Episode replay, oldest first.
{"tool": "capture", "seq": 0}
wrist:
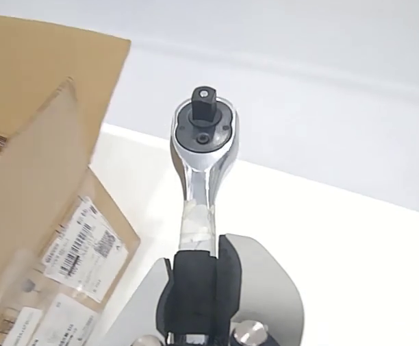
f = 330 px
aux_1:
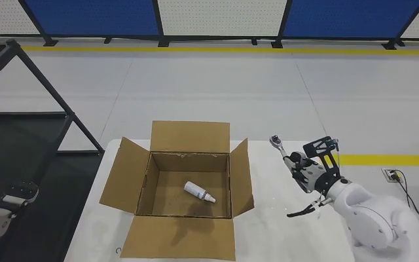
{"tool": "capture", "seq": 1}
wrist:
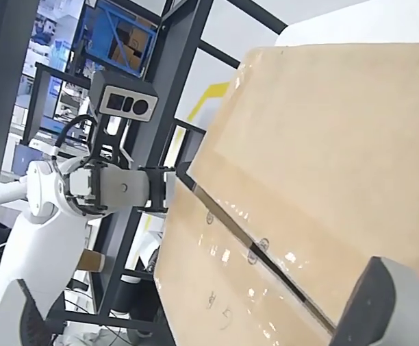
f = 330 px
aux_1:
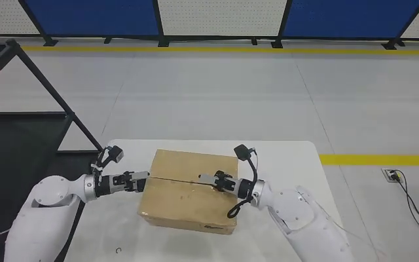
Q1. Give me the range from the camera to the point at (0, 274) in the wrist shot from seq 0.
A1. around 230 mm

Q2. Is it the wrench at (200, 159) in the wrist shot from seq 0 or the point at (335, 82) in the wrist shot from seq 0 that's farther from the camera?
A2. the point at (335, 82) in the wrist shot from seq 0

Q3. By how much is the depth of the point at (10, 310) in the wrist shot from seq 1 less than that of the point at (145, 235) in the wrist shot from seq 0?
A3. 346 mm

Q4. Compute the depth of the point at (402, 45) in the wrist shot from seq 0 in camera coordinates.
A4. around 1521 mm

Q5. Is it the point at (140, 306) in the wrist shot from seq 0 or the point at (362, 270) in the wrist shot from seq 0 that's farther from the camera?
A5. the point at (362, 270) in the wrist shot from seq 0

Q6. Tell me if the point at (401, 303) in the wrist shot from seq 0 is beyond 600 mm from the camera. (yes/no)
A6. no

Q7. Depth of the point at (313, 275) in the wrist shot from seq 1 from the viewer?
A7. around 144 mm

